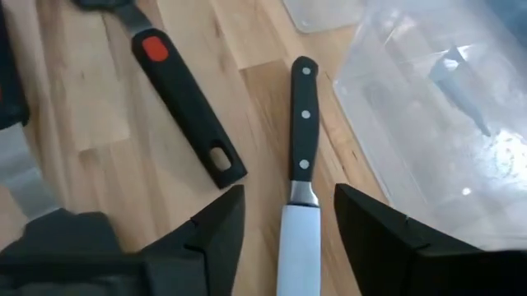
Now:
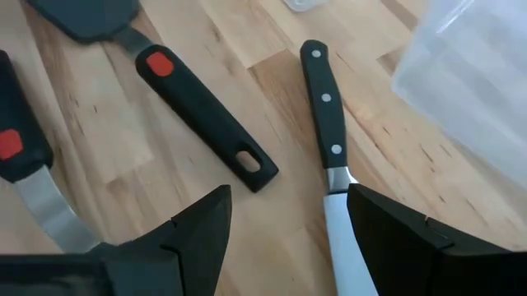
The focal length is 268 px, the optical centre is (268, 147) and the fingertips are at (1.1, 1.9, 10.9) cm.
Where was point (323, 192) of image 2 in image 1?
[284, 201]
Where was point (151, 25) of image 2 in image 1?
[157, 8]
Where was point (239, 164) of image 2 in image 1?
[211, 160]
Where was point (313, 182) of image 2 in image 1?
[276, 189]
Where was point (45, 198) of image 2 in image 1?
[12, 155]
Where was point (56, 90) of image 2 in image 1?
[46, 48]
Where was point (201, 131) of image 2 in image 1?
[181, 120]
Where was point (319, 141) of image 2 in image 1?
[291, 154]
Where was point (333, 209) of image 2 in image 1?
[289, 218]
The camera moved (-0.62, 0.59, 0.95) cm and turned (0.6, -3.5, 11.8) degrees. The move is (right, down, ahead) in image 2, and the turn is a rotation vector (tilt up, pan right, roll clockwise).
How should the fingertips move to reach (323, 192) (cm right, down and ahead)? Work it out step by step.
Same point in image 1: (284, 201)
Lens distortion: small, but the parallax is too slight for a reliable depth
Estimated depth ~ 17.4 cm
Right of the camera = (x - centre x) * depth / focal length = (323 - 268) * 17.4 / 268 = 3.6 cm
Down from the camera = (y - centre y) * depth / focal length = (192 - 147) * 17.4 / 268 = 2.9 cm
Offset = (right, down, depth) - fingertips = (3.6, 2.9, 17.4) - (1.1, 1.9, 10.9) = (2.5, 1.0, 6.5) cm
Between the fingers? no
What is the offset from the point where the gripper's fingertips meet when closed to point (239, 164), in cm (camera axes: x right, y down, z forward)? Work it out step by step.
Same point in image 1: (211, 160)
Lens distortion: small
With the camera's turn undone = (211, 160) rotated by (-0.6, 3.5, -11.8) degrees = (232, 172)
Disparity in y = 172 - 164 = 8 px, too small to triangulate
Estimated depth ~ 16.4 cm
Right of the camera = (x - centre x) * depth / focal length = (239 - 268) * 16.4 / 268 = -1.8 cm
Down from the camera = (y - centre y) * depth / focal length = (164 - 147) * 16.4 / 268 = 1.0 cm
Offset = (right, down, depth) - fingertips = (-1.8, 1.0, 16.4) - (1.1, 1.9, 10.9) = (-2.9, -0.9, 5.5) cm
Between the fingers? no
